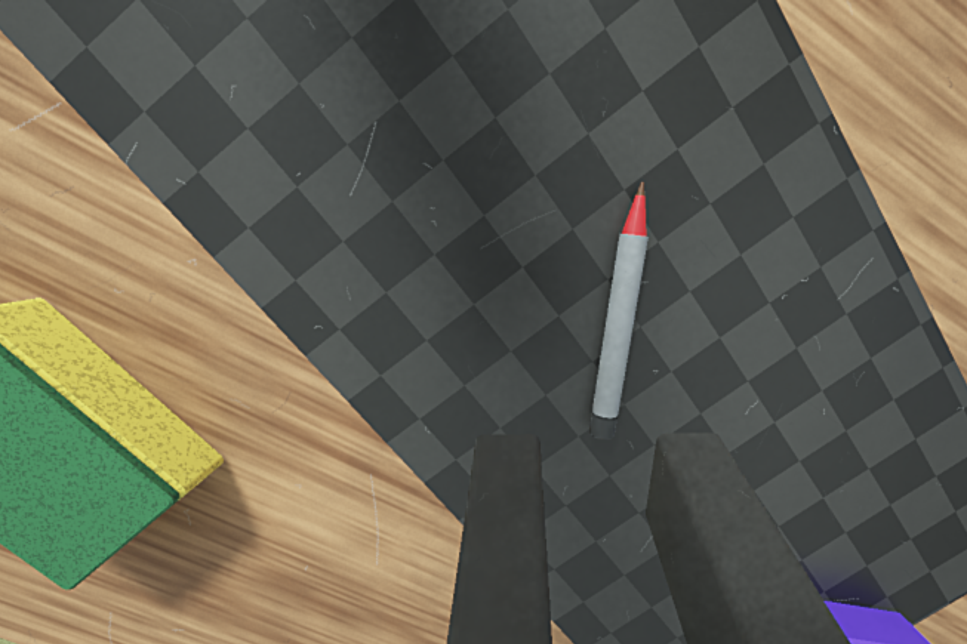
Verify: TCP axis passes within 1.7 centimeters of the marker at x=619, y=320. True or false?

false

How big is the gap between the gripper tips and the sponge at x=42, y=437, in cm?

20.8 centimeters

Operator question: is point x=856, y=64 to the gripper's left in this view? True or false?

false

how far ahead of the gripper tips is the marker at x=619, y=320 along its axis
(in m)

0.118 meters

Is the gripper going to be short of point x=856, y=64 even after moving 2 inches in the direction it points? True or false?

true

